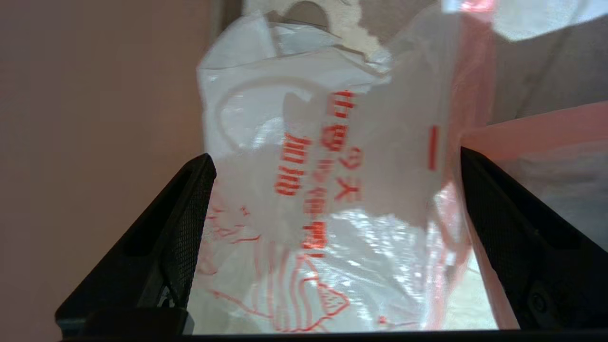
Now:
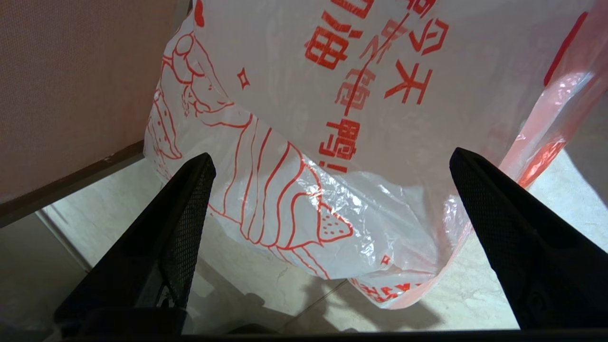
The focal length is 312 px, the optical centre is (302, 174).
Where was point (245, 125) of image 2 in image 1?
[257, 237]
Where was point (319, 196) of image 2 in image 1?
[317, 279]
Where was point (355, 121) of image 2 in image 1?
[321, 221]
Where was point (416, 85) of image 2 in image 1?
[352, 189]
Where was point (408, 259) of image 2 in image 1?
[397, 314]
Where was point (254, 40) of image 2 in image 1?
[245, 186]
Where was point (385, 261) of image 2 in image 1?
[383, 321]
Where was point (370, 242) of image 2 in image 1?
[362, 306]
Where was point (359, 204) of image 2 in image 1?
[345, 278]
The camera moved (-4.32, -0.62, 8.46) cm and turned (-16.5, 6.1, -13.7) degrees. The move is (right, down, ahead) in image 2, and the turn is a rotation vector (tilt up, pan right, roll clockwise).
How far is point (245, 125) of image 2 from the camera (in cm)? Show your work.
In image 1: (257, 237)
Lens distortion: small
Without the rotation = (257, 237) rotated by (16.5, -6.1, 13.7) degrees = (220, 131)
Parallax in x = 220 − 245 = -25 px
Pixels from centre = 220 − 302 = -82 px
Depth = (focal length × move right − pixels from centre × move ahead) ÷ parallax = (312 × (-4.32) − (-82) × 8.46) ÷ (-25) = (-1347.84 − (-693.72)) ÷ (-25) = -654.12 ÷ (-25) = 26.2 cm
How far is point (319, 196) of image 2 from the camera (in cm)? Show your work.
In image 1: (317, 279)
Lens distortion: small
Without the rotation = (317, 279) rotated by (16.5, -6.1, 13.7) degrees = (270, 183)
Parallax in x = 270 − 319 = -49 px
Pixels from centre = 270 − 302 = -32 px
Depth = (focal length × move right − pixels from centre × move ahead) ÷ parallax = (312 × (-4.32) − (-32) × 8.46) ÷ (-49) = (-1347.84 − (-270.72)) ÷ (-49) = -1077.12 ÷ (-49) = 22.0 cm
